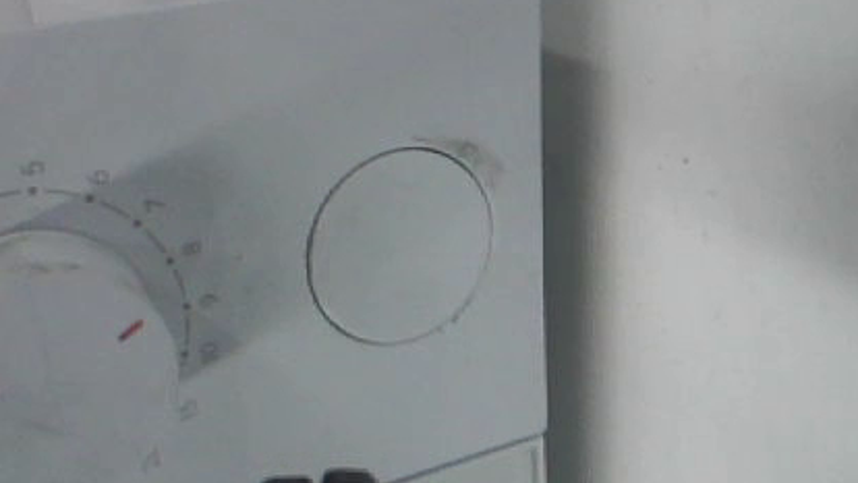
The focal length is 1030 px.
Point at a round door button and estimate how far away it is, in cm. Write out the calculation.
Location: (405, 226)
Opposite edges: (354, 336), (445, 154)
Size in the image = √((445 − 354)² + (336 − 154)²) = 203 px
Actual size ≈ 3.5 cm
Distance from the camera = focal length × actual size ÷ size in the image = 1030 × 3.5 ÷ 203 = 17.8 cm
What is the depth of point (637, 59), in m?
0.179
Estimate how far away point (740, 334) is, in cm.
16.8
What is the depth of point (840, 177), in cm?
14.4
